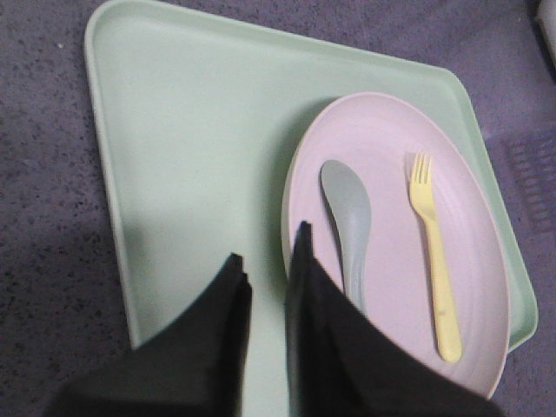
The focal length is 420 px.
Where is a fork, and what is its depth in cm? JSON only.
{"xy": [446, 329], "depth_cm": 30.7}
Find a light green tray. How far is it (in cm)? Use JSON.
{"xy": [207, 100], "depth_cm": 24.5}
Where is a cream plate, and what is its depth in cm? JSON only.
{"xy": [373, 132], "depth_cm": 32.0}
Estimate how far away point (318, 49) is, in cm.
31.4
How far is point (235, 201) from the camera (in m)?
0.238
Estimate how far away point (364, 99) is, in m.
0.297
